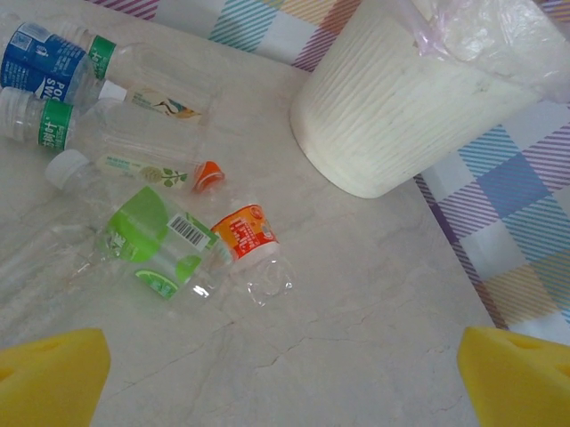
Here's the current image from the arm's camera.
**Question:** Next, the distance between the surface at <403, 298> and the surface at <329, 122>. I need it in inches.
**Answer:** About 10 inches.

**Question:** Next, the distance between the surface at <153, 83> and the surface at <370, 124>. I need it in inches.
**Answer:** About 10 inches.

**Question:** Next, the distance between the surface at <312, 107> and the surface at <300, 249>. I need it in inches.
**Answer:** About 8 inches.

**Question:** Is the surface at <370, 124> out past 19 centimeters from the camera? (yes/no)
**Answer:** Yes.

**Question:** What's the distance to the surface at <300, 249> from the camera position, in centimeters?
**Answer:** About 42 centimeters.

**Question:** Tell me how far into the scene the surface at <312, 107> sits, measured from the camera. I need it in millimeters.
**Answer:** About 495 millimeters.

